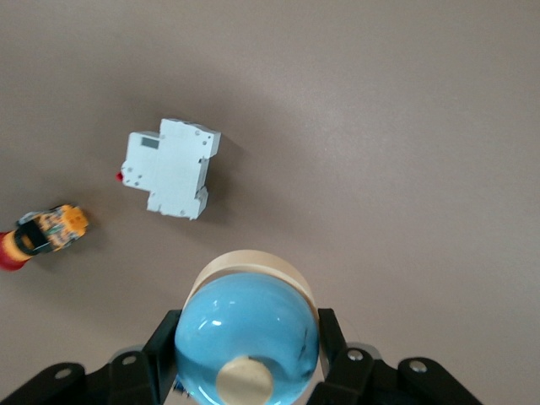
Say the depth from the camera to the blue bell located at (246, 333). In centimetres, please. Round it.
Depth: 12 centimetres.
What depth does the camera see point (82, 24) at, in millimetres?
269 millimetres, roughly.
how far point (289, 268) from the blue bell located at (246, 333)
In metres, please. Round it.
Somewhere around 0.04 metres.
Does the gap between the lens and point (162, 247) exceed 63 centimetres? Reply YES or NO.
NO
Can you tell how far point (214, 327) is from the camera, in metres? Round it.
Approximately 0.12 metres.
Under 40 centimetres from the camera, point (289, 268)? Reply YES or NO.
YES
